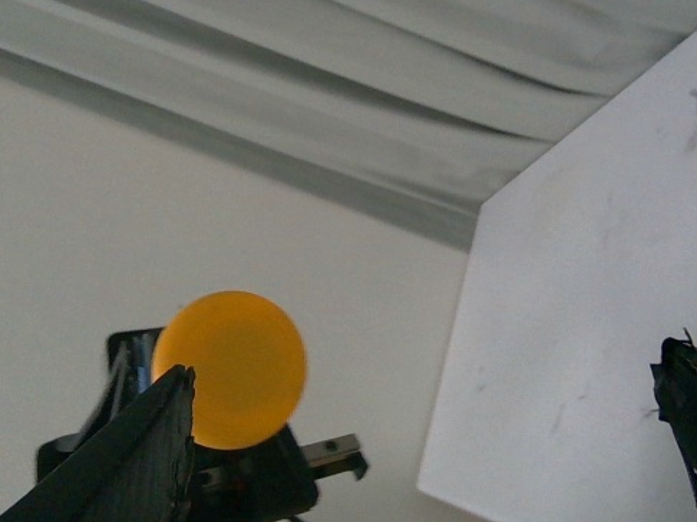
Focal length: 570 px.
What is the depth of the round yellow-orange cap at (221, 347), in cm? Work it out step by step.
Real size: about 3.8 cm
Endpoints: (192, 302), (276, 430)
Size in pixels = sqrt((276 - 192)^2 + (430 - 302)^2) = 153 px
Distance from the camera = focal length * real size / size in pixels = 570 * 3.8 / 153 = 14.2 cm
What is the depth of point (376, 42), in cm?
61.9
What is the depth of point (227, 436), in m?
0.14
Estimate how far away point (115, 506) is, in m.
0.08
